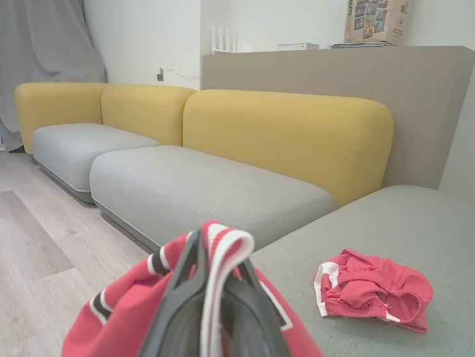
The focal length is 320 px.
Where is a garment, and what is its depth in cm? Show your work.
Pixel: (366, 287)
Endpoints: (368, 317), (378, 257)
Span in pixels = sqrt((378 - 368)^2 + (317 - 257)^2) = 61 px
Physical span ≈ 10.0 cm
Depth = focal length * physical span / span in pixels = 320 * 10.0 / 61 = 52.5 cm
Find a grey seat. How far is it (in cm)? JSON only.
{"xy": [165, 187], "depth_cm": 119.8}
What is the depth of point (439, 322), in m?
0.515
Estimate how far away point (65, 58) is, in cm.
303.9
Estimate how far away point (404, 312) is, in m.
0.486
